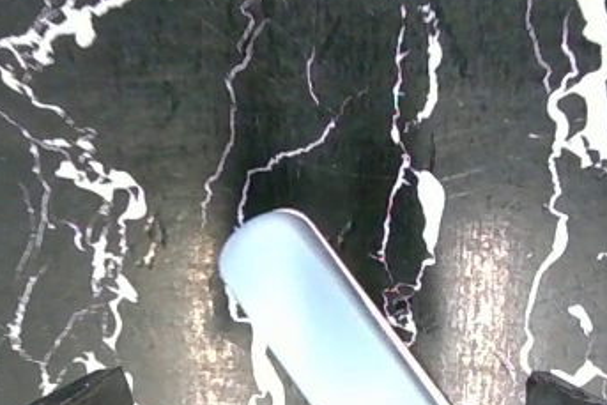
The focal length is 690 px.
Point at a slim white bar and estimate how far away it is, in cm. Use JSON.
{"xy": [338, 351], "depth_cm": 19.4}
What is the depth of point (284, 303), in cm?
19.5
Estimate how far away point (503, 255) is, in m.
0.230
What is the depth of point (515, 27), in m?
0.216
